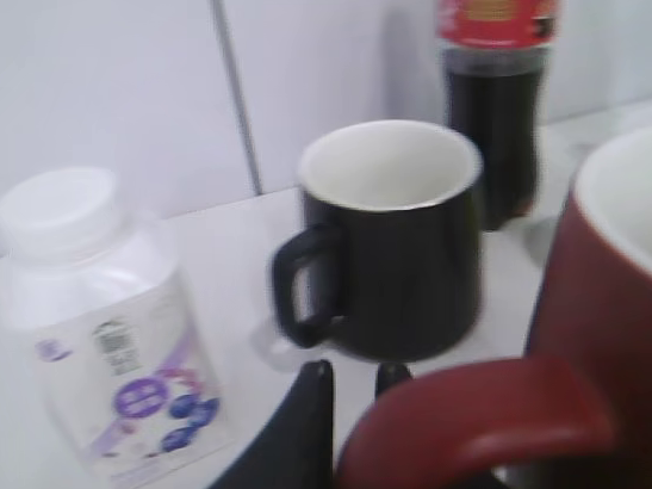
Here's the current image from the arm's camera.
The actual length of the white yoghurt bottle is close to 12.7 centimetres.
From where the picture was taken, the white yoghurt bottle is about 19.2 centimetres away.
